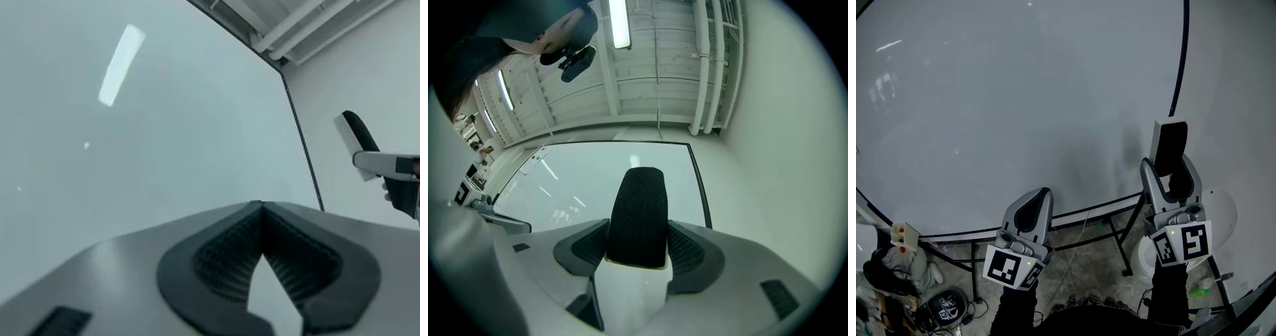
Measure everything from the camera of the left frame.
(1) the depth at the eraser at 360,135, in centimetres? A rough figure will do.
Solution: ~22 cm
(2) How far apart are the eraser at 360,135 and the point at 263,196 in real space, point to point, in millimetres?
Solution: ~187 mm
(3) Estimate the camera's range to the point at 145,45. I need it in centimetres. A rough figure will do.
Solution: ~26 cm
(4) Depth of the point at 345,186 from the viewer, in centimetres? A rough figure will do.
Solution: ~106 cm
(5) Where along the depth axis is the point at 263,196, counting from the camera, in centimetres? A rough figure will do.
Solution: ~31 cm
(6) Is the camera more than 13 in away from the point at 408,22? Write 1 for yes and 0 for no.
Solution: 1
